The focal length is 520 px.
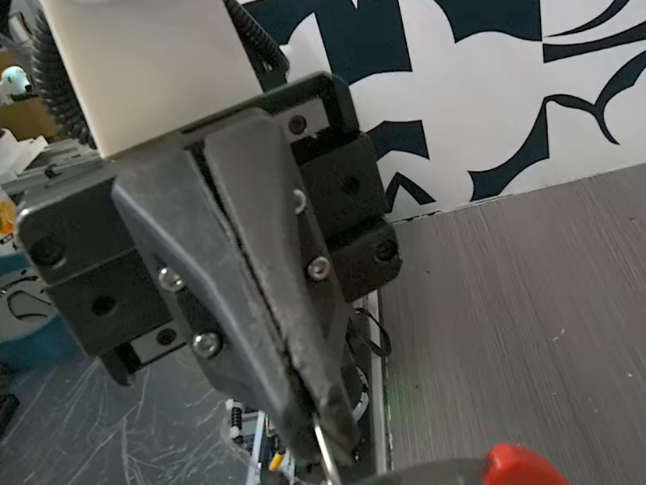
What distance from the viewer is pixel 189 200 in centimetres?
12.6

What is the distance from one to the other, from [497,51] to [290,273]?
1.987 ft

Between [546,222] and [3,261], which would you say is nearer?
[546,222]

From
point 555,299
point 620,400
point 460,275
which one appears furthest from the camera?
point 460,275

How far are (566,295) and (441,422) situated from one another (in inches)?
7.08

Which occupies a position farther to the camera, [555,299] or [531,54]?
[531,54]

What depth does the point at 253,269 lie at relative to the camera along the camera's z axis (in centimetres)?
11.2

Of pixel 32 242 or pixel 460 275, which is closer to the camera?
pixel 32 242

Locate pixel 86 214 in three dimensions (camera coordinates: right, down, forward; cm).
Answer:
(-6.0, -0.7, 14.2)

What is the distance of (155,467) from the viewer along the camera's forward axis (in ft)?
1.764

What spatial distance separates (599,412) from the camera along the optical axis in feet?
1.408

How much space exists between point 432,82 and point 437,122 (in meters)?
0.055

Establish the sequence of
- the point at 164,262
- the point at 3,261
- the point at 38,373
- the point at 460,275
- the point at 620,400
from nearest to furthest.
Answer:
the point at 164,262, the point at 620,400, the point at 460,275, the point at 38,373, the point at 3,261

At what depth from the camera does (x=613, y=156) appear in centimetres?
69.8

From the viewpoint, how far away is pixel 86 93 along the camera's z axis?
14.6cm

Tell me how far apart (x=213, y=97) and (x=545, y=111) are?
0.617 meters

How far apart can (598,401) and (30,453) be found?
0.569 metres

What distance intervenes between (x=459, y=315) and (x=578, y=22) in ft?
1.200

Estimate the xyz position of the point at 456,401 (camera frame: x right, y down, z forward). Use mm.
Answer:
(123, 135, 483)

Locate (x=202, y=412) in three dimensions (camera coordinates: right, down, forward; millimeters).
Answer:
(-120, 160, 567)

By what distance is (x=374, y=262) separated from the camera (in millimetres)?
177

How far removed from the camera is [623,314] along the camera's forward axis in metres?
0.484

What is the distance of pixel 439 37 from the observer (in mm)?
614
